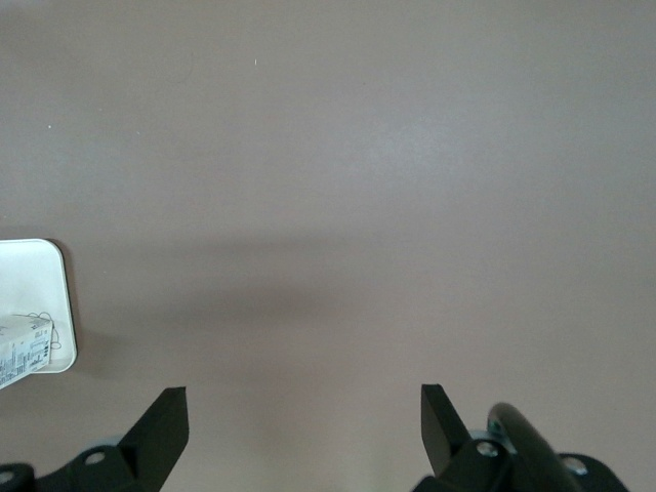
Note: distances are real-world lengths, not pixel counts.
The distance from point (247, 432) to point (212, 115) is 502 mm.
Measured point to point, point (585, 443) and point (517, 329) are 228 mm apart.
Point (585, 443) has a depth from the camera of 632 mm.
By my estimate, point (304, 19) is 546 mm from the camera.
